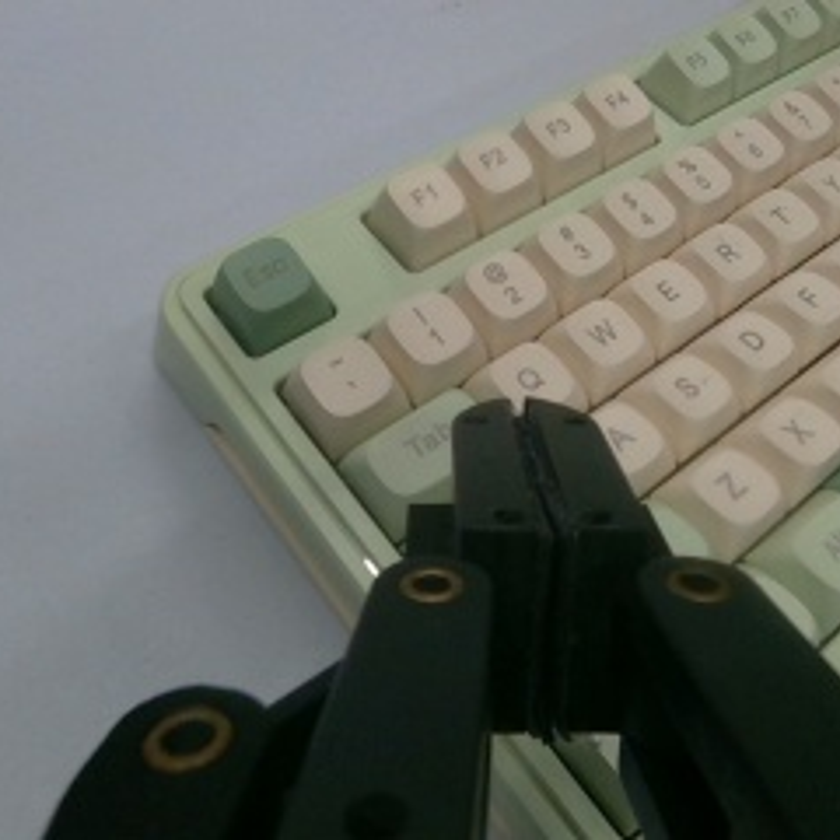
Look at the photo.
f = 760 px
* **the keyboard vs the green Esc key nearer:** The green Esc key.
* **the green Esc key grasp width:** 0.018m.
